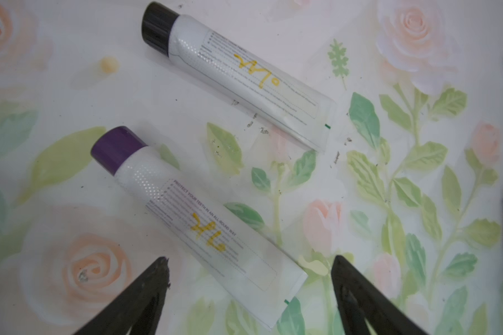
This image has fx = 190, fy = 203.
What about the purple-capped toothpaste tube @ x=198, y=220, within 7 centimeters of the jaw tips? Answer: Yes
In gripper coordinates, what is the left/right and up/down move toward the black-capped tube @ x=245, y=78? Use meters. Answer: 0.006 meters left, 0.078 meters up
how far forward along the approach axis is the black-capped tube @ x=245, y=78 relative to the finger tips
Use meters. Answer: About 0.090 meters
